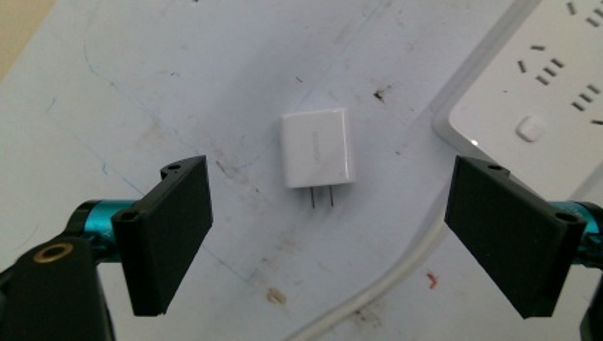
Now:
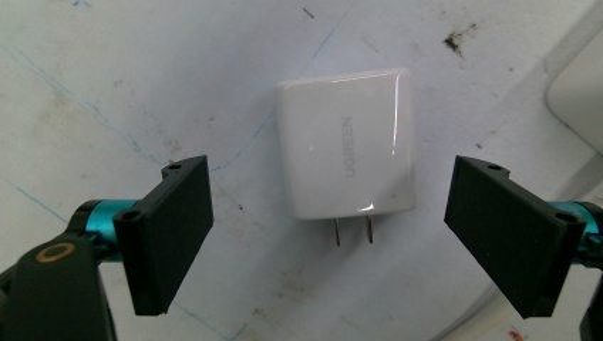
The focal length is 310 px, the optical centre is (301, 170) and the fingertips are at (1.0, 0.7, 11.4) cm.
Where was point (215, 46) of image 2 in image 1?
[246, 96]
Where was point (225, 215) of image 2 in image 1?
[247, 195]
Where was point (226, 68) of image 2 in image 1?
[252, 108]
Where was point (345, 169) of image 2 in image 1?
[314, 159]
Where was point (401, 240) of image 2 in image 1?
[354, 211]
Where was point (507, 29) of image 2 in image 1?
[407, 88]
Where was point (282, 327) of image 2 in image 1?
[280, 271]
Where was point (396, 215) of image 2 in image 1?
[350, 194]
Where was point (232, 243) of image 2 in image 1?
[251, 213]
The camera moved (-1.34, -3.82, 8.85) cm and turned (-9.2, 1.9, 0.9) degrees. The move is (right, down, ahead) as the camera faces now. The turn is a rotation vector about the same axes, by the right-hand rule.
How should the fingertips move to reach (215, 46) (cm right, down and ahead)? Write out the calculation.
Match in image 1: (246, 96)
Lens distortion: small, but the point shifts too little to triangulate reliably
Depth ~ 12.8 cm
Right of the camera = (x - centre x) * depth / focal length = (215 - 301) * 12.8 / 310 = -3.6 cm
Down from the camera = (y - centre y) * depth / focal length = (46 - 170) * 12.8 / 310 = -5.1 cm
Offset = (right, down, depth) - fingertips = (-3.6, -5.1, 12.8) - (1.0, 0.7, 11.4) = (-4.6, -5.8, 1.4) cm
Between the fingers? no
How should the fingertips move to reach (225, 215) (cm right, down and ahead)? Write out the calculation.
Match in image 1: (247, 195)
Lens distortion: small
Corrected for the turn = (247, 195) rotated by (9.2, -1.9, -0.9) degrees = (236, 146)
Parallax in y = 146 - 215 = -69 px
Pixels from centre = 146 - 170 = -24 px
Depth = (focal length * move down - pixels from centre * move ahead) / parallax = (310 * (-3.82) - (-24) * 8.85) / (-69) = (-1184.2 - (-212.4)) / (-69) = -971.8 / (-69) = 14.1 cm
Right of the camera = (x - centre x) * depth / focal length = (225 - 301) * 14.1 / 310 = -3.5 cm
Down from the camera = (y - centre y) * depth / focal length = (215 - 170) * 14.1 / 310 = 2.0 cm
Offset = (right, down, depth) - fingertips = (-3.5, 2.0, 14.1) - (1.0, 0.7, 11.4) = (-4.5, 1.3, 2.7) cm
Between the fingers? no
